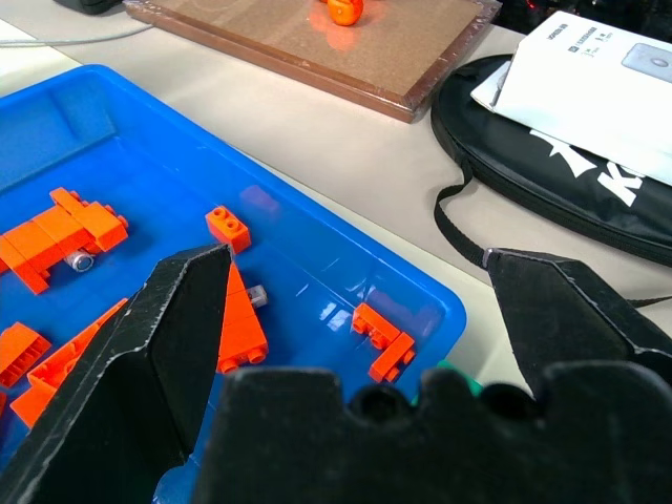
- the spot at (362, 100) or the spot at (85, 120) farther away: the spot at (362, 100)
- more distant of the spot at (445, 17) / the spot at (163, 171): the spot at (445, 17)
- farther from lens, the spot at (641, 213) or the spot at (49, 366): the spot at (641, 213)
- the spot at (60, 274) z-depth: 10 inches
